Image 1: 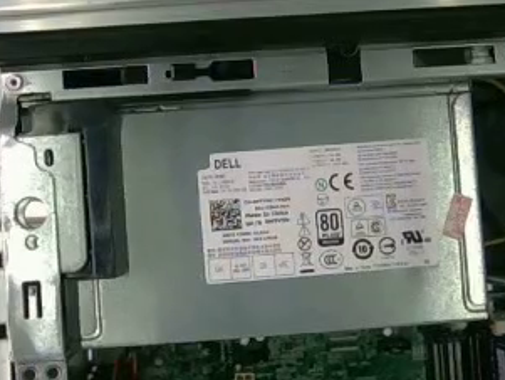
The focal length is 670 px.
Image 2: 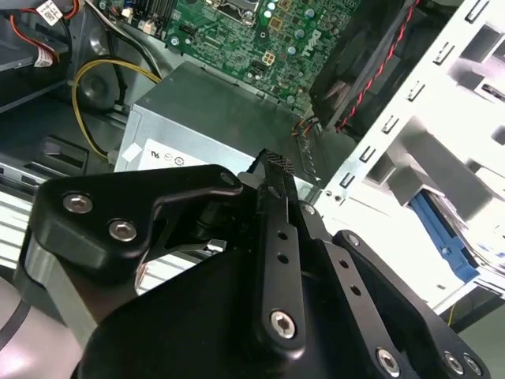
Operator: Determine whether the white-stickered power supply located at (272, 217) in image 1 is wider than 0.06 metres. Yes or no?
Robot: yes
